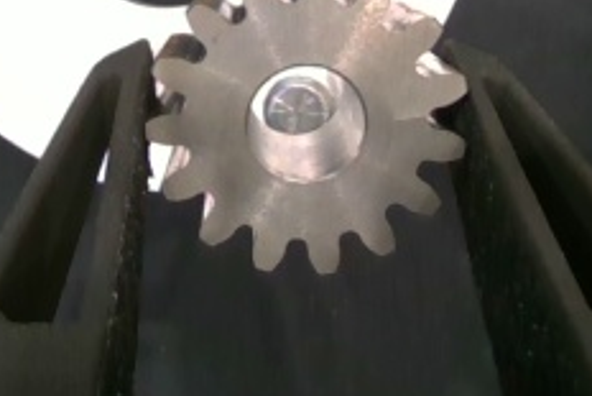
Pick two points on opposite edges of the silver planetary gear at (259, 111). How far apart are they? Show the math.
Actual span ≈ 3.5 cm
Endpoints: (165, 107), (433, 120)
Span in pixels = √((433 − 165)² + (120 − 107)²) = 268 px
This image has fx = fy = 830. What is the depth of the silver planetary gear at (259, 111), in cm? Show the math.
Distance = focal length × actual span / span in pixels = 830 × 3.5 / 268 = 10.8 cm
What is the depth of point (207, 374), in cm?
21.2
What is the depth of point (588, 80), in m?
0.190
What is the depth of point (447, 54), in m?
0.113
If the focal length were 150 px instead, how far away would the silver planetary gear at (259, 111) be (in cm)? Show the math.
Distance = focal length × actual span / span in pixels = 150 × 3.5 / 268 = 2.0 cm
